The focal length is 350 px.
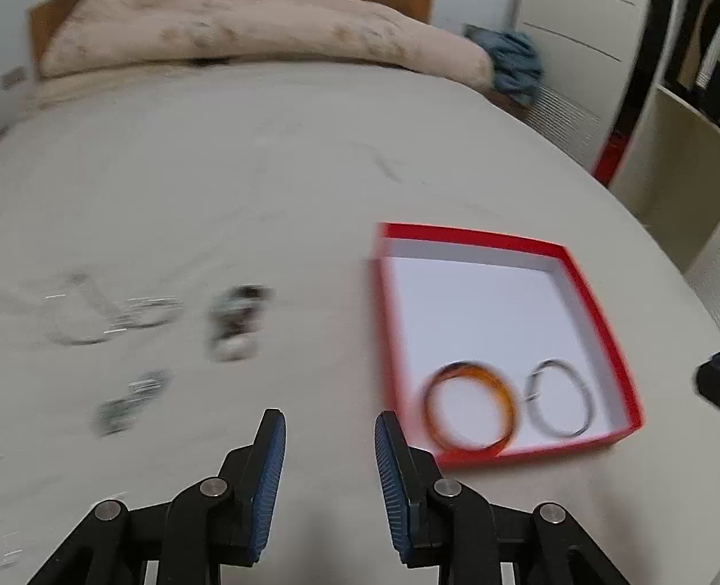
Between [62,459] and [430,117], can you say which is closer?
[62,459]

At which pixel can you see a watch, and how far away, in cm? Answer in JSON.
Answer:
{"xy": [132, 401], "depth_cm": 20.0}

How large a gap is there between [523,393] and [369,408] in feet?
0.400

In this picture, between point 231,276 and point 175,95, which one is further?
point 175,95

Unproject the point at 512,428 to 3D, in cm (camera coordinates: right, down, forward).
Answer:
(11.0, 9.3, 22.1)

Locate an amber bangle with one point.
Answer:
[470, 412]

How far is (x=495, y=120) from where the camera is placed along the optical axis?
795mm

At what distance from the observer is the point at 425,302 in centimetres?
29.2

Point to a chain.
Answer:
(103, 317)

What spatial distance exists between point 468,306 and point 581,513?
196 millimetres

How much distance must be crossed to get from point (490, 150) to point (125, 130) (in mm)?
701

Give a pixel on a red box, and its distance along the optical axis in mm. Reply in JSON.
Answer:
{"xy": [604, 335], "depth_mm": 257}

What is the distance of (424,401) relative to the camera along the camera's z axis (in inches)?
9.03

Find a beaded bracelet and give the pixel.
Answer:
(238, 320)

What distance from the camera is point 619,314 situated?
0.339m

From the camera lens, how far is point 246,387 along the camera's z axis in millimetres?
223

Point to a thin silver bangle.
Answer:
(559, 396)

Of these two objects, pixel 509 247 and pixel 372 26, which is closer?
pixel 509 247

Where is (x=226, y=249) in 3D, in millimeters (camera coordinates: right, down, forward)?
(-124, -42, 314)

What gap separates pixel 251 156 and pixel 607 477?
54.3cm

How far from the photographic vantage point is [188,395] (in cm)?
21.1

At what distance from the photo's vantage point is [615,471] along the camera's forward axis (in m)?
0.206

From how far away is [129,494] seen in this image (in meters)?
0.156
